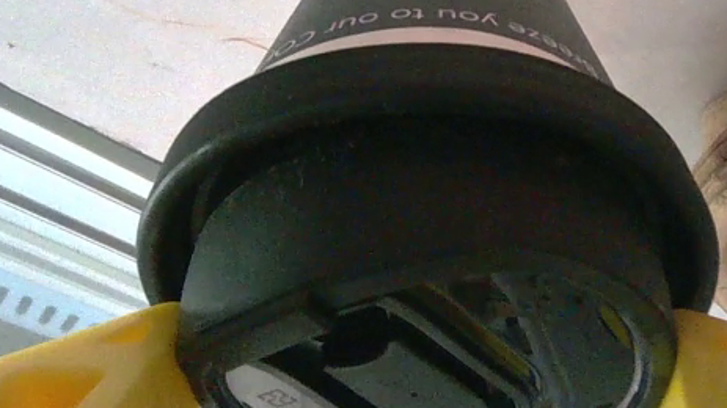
The gap from the gripper tips to the black lid at pixel x=426, y=367 is around 0.3 in.
Measured at the fingertips, my distance to the black takeout coffee cup at pixel x=442, y=7 is 2.0 in.
